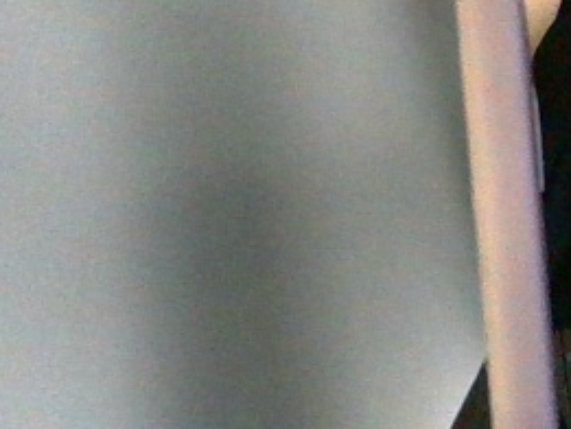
What depth does the camera see point 130,138 at?
1: 42.4 centimeters
2: 94.4 centimeters
3: 63.3 centimeters
Answer: 1: 42.4 centimeters
Depth of point 136,375 from the viewer?
1: 41.3 centimeters
2: 19.1 centimeters
3: 28.1 centimeters
Answer: 1: 41.3 centimeters
What's the depth to point 362,364?
1: 38.9 centimeters
2: 20.9 centimeters
Answer: 1: 38.9 centimeters
Find the real distance, not the image one, between point 239,237 and point 397,209.
1: 7.3 centimeters
2: 14.7 centimeters
3: 29.6 centimeters
Answer: 1: 7.3 centimeters
What distance is point 239,237 from the camera at?
1: 86.3 centimeters
2: 40.7 centimeters
Answer: 2: 40.7 centimeters
What is the depth value of point 397,209?
1: 24.4 centimeters
2: 39.1 centimeters
3: 9.4 centimeters
4: 15.2 centimeters
Answer: 2: 39.1 centimeters
Guess how far point 62,3 is from the lens.
1: 43.8 centimeters
2: 92.9 centimeters
3: 20.6 centimeters
Answer: 1: 43.8 centimeters
Along the viewing direction, how far away is point 143,103?
1: 87.2 centimeters
2: 179.2 centimeters
3: 42.4 centimeters
4: 20.6 centimeters
Answer: 3: 42.4 centimeters
